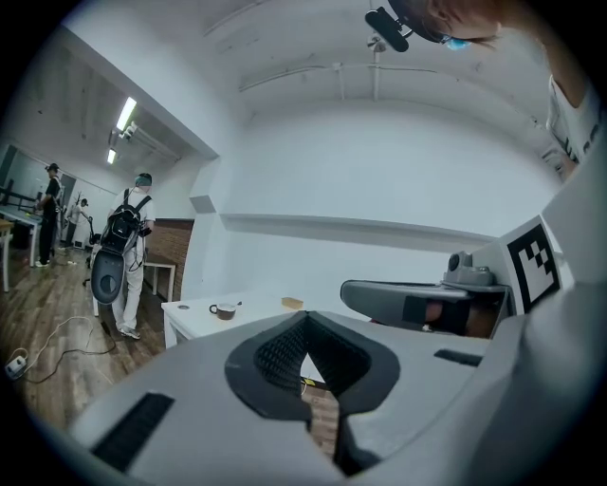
(1) Where along the depth axis is pixel (217,197), counting from the camera? [cm] No need to be exact.
Solution: roughly 141 cm
(2) How far does the camera sit from pixel (347,213)? [cm] No need to be exact.
Solution: roughly 105 cm
(3) which one is more distant pixel (212,276) or pixel (333,301)
Solution: pixel (212,276)
